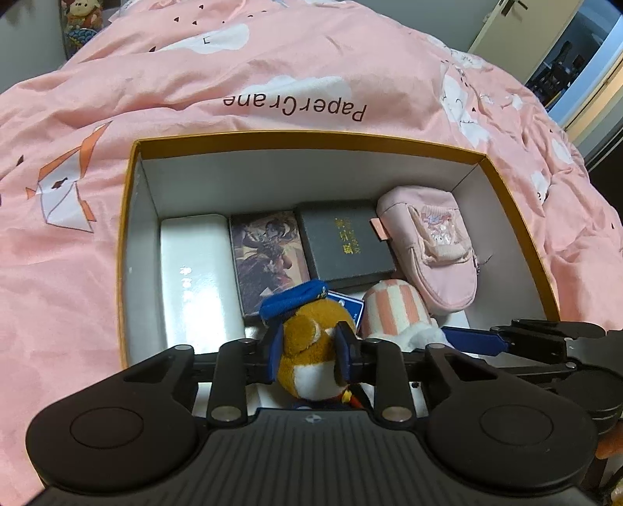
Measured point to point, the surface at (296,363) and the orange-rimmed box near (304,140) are 135 mm apart.
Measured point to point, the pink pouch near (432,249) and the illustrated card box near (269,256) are 134 mm apart.
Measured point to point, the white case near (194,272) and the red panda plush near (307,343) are 105 mm apart.
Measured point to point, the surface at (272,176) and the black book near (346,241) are 82 mm apart.
